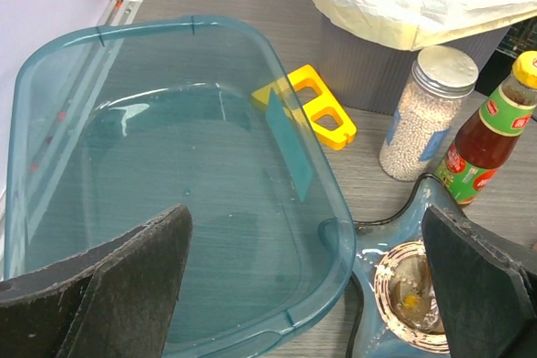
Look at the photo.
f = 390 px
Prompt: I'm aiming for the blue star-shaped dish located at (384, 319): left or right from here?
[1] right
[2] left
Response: 1

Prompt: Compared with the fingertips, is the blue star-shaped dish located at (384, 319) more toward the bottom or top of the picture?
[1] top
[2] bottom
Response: 2

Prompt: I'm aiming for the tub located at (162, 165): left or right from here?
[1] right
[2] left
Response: 2

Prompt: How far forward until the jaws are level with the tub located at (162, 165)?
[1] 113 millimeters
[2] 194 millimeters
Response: 2

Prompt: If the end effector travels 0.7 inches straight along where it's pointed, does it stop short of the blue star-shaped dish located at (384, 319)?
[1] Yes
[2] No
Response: 1

